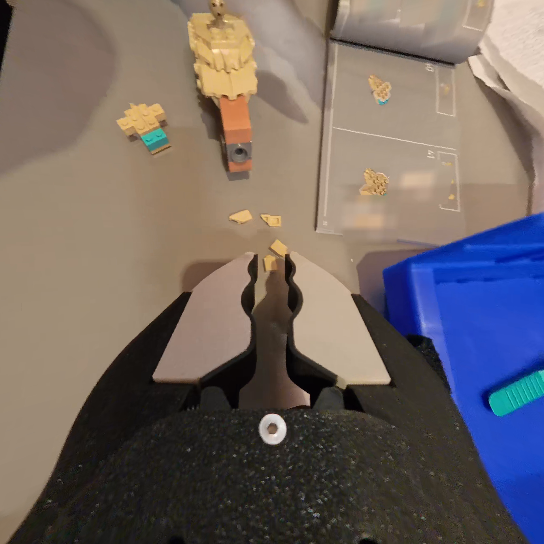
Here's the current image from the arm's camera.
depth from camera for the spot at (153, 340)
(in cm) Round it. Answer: 7cm from the camera.
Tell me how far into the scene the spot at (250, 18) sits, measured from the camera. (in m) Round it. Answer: The camera is 0.21m from the spot at (250, 18).
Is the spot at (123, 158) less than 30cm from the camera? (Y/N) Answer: Y
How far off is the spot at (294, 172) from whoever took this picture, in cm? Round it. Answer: That's 19cm.
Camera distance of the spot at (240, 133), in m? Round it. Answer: Roughly 0.14m from the viewpoint.
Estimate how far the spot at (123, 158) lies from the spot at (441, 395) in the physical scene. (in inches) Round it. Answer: Looks like 9in.
